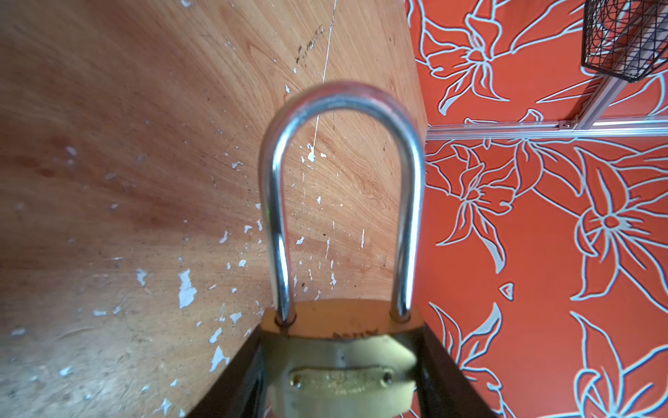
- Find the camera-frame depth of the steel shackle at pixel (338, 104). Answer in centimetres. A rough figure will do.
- I'd say 6 cm.
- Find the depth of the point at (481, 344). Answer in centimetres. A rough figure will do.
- I'd say 62 cm.
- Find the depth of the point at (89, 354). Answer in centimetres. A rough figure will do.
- I'd say 10 cm.
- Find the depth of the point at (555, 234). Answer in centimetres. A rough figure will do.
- I'd say 62 cm.
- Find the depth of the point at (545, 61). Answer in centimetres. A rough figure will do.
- I'd say 51 cm.
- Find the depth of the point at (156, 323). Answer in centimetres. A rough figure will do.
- I'd say 12 cm.
